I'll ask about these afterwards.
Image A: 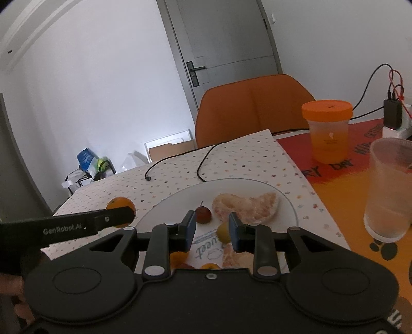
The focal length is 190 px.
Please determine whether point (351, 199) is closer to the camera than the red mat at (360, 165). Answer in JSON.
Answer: {"value": true}
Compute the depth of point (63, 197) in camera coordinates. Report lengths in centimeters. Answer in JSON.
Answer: {"value_cm": 211.2}
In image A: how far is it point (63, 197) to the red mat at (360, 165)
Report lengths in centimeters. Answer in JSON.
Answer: {"value_cm": 302.2}
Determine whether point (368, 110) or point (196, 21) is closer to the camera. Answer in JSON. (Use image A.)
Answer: {"value": "point (368, 110)"}
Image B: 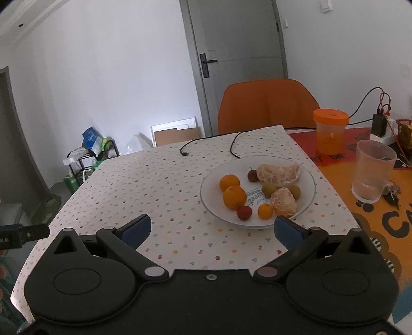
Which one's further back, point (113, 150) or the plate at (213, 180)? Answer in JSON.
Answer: {"value": "point (113, 150)"}
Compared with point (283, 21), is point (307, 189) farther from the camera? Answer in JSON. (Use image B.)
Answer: {"value": false}
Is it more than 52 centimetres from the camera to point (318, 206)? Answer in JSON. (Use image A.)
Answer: {"value": false}
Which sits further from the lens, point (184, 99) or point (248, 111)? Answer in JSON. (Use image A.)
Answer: {"value": "point (184, 99)"}
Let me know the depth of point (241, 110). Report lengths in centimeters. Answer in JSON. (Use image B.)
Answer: {"value_cm": 79.3}
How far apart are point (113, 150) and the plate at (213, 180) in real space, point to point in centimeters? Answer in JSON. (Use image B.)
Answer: {"value_cm": 190.9}
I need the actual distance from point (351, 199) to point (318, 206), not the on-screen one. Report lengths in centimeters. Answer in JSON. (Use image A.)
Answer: {"value_cm": 6.1}
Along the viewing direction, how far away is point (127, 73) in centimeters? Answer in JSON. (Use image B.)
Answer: {"value_cm": 157.6}
